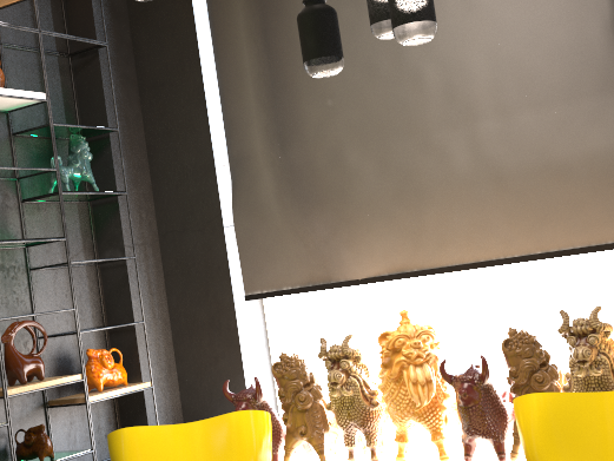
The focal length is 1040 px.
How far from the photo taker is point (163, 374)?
5602 millimetres

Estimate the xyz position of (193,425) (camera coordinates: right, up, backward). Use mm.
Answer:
(-448, -770, -4147)

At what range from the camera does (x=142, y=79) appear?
5767mm

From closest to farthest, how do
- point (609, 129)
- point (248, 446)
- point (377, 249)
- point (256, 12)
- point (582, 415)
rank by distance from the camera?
point (582, 415) < point (248, 446) < point (609, 129) < point (377, 249) < point (256, 12)

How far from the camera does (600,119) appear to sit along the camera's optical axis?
4.53 m

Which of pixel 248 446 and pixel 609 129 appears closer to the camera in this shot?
pixel 248 446

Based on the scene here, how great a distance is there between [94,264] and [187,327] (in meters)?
0.60

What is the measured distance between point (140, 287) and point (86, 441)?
839mm

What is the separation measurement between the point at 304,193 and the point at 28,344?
153 cm

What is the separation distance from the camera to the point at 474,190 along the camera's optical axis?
15.8 feet

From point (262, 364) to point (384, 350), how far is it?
1.46 metres

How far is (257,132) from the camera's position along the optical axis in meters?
5.40

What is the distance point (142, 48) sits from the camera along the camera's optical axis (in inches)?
227

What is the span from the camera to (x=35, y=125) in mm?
5306

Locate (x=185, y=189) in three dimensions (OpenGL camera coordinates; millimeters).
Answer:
(-657, 224, -5642)

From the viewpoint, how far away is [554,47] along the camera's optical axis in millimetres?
4625

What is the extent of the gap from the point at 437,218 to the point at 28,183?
6.67 feet

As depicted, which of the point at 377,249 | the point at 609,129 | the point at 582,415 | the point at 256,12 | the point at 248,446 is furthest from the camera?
the point at 256,12

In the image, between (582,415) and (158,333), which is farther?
(158,333)

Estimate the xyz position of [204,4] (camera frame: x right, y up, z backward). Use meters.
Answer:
(-0.56, 1.24, -5.68)

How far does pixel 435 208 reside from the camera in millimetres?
4919

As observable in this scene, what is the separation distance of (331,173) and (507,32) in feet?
3.59

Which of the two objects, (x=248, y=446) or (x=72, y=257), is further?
(x=72, y=257)
